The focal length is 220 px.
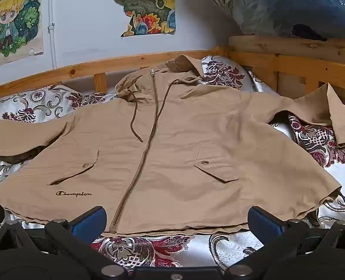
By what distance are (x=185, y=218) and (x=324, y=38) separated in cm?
52.1

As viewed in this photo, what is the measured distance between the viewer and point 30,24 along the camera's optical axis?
0.72 metres

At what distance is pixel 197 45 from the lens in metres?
0.93

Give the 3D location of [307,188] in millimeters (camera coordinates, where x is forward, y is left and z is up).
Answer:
(249, -183, -63)

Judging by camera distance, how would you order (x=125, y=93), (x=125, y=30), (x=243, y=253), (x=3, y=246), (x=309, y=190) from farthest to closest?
(x=125, y=30)
(x=125, y=93)
(x=309, y=190)
(x=243, y=253)
(x=3, y=246)

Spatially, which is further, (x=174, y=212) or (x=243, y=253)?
(x=174, y=212)

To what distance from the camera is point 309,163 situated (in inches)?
10.65

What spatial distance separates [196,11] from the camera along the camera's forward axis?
0.87 meters

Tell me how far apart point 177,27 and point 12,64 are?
77.6 centimetres

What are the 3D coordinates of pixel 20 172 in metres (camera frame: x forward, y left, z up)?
(0.390, 0.335, -0.064)

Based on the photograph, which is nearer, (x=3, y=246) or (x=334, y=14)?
(x=3, y=246)

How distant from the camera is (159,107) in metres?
0.63

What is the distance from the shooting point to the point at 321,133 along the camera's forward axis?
310mm

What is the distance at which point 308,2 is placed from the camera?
369 millimetres

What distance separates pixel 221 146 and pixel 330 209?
250mm

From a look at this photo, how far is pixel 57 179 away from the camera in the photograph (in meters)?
0.37

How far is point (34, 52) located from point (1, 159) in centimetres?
57.9

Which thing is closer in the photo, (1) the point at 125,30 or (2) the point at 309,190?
(2) the point at 309,190

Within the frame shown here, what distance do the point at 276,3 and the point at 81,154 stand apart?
639mm

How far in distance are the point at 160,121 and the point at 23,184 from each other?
1.250 ft

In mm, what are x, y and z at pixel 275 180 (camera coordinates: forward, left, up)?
(297, -155, -60)

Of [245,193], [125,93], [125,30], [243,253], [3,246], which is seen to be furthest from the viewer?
[125,30]

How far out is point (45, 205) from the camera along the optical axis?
0.30m
